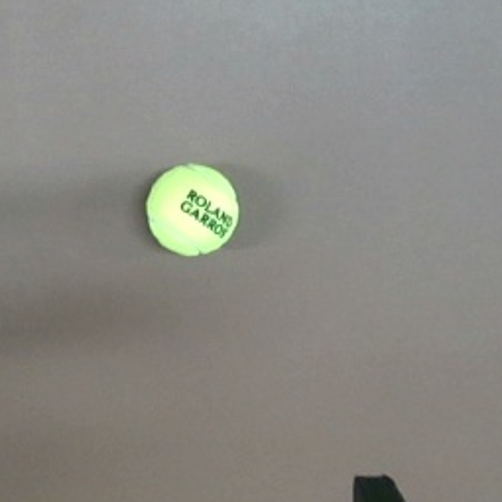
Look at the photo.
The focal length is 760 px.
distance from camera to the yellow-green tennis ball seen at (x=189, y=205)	0.55 meters.
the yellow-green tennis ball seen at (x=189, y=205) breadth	0.07 meters.
